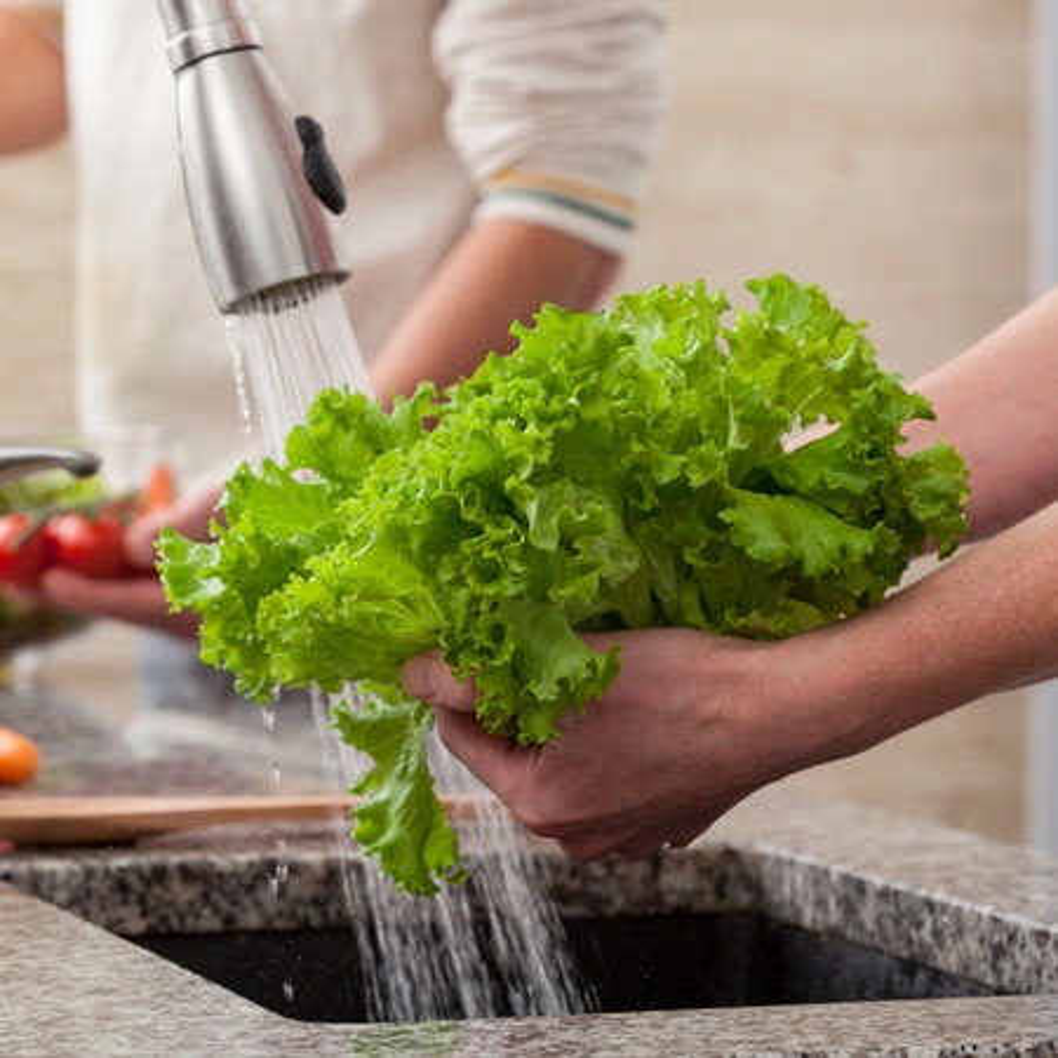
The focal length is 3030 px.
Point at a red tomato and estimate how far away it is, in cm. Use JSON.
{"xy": [88, 544], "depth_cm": 197.0}
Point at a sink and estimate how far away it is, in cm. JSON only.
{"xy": [600, 955], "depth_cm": 134.2}
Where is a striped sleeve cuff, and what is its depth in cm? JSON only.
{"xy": [560, 208], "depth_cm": 181.0}
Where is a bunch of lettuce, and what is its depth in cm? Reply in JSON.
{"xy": [565, 523], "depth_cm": 102.8}
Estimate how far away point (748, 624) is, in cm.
109.8
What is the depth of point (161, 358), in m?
2.123
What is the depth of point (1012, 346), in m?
1.282
